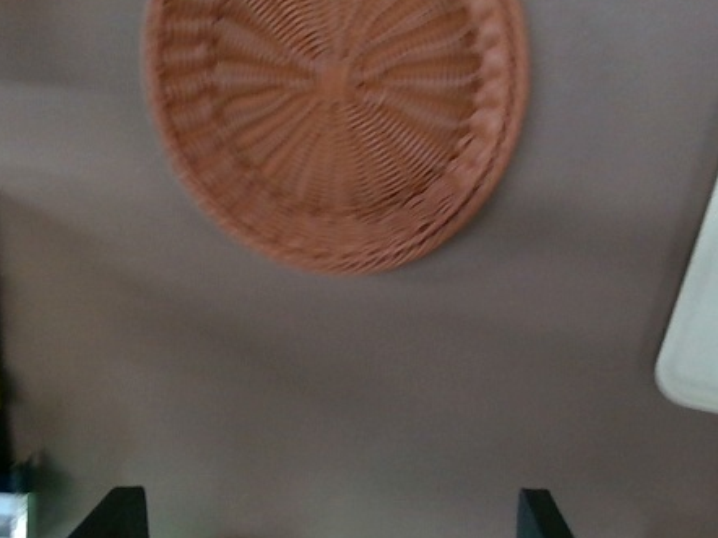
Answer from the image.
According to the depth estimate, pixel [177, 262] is 60.9 centimetres from the camera.
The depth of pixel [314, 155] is 52.7 centimetres.
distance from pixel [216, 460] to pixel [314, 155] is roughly 35.2 centimetres
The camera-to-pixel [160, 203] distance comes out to 59.4 centimetres.
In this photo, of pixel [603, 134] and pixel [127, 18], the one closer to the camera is pixel [603, 134].
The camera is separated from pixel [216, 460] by 67.2 centimetres.
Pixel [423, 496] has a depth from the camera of 61.3 centimetres.
